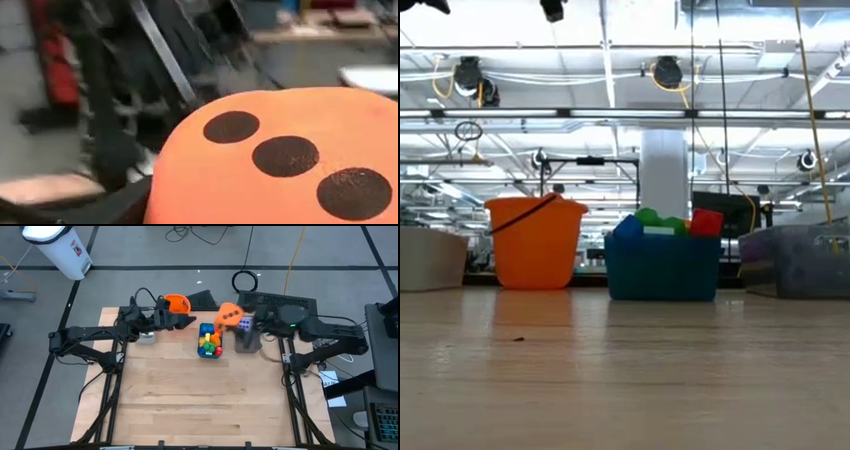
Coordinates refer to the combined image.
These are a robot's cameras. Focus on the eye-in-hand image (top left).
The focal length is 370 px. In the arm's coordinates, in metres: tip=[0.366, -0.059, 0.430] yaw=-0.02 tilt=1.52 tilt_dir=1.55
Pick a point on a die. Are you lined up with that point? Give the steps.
Die: at (305, 202)
Where the gripper would land if it went straight down: (291, 188)
Offset right in the picture ≈ 0.000 m
Offset up in the picture ≈ -0.030 m
Picture right, in the arm's axes = (cos(yaw), sin(yaw)) = (cos(-0.02), sin(-0.02)) = (1.000, -0.020)
Picture up, in the arm's axes = (-sin(yaw), cos(yaw)) = (0.020, 1.000)
Move = offset right * picture right + offset up * picture up = 0.000 * (1.000, -0.020) + (-0.030) * (0.020, 1.000) = (-0.001, -0.030) m
Goal = tip + move = (0.366, -0.059) + (-0.001, -0.030) = (0.365, -0.089) m
Length of the move = sqrt((-0.001)^2 + (-0.030)^2) = 0.030 m
Lined up (within 0.02 m)? 0.030 >= 0.02, so no
